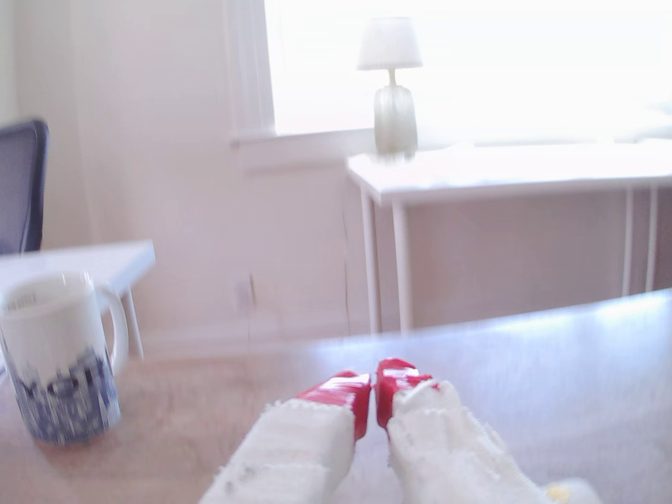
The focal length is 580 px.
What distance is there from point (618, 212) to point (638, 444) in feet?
6.62

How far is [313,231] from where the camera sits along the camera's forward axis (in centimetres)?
204.8

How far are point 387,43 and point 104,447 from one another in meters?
1.53

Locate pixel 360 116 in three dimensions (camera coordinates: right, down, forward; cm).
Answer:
(8.8, -48.2, 199.9)

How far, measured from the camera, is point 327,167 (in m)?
1.99

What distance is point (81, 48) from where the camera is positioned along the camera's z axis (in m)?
1.76

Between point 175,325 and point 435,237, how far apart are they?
1.00m

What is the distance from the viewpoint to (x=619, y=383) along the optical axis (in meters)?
0.39

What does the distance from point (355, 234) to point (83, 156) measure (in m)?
1.03

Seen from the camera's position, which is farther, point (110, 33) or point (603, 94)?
point (603, 94)

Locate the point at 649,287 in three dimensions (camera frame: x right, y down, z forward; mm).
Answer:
(1362, 145, 2149)

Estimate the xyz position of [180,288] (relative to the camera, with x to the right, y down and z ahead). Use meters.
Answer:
(-0.566, 0.133, 2.042)

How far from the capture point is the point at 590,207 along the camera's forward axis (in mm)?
2047

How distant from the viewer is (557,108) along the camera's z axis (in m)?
2.03

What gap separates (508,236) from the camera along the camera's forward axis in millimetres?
2036

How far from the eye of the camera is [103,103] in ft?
6.01

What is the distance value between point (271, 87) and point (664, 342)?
1679mm

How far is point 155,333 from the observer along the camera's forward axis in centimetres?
206.9

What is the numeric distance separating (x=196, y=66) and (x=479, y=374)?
1.70 meters
